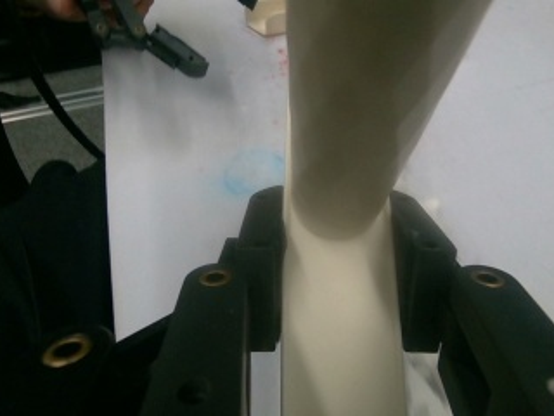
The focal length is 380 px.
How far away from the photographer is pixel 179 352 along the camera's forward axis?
5.5cm

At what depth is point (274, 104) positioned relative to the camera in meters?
0.309

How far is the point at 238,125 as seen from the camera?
11.78 inches

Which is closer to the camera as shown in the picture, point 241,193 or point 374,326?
point 374,326

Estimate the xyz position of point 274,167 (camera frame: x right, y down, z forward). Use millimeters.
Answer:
(-1, -29, 274)

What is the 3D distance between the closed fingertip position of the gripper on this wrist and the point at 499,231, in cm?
18.1

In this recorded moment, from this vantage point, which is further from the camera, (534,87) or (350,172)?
(534,87)

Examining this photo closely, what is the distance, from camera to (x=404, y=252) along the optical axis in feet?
0.272

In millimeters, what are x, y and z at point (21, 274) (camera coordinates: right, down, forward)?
(-181, 47, 277)

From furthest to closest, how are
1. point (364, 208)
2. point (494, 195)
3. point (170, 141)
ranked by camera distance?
1. point (170, 141)
2. point (494, 195)
3. point (364, 208)

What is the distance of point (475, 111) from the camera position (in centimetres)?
29.7

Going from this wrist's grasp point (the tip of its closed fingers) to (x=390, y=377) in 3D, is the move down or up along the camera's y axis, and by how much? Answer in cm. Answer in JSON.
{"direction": "down", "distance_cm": 2.7}

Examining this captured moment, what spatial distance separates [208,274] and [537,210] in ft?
0.840

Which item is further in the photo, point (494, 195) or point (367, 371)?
point (494, 195)

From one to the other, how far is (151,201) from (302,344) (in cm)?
20.8

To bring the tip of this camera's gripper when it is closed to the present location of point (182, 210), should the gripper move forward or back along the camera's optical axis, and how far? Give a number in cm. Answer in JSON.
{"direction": "forward", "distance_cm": 14.7}

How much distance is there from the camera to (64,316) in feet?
0.900

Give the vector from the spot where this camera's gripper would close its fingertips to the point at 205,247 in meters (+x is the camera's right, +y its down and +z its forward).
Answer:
(-0.061, 0.018, 0.131)

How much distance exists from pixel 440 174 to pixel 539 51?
19.1 cm

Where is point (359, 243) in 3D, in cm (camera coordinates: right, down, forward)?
(2.0, 0.9, 9.1)

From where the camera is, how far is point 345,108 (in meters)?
0.061

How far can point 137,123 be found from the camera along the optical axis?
304mm

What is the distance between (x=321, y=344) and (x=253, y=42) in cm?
33.6

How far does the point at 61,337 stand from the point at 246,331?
30mm

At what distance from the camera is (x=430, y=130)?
0.288 metres

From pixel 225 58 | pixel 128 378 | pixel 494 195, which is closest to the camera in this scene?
pixel 128 378

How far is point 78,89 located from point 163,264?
50.01 inches
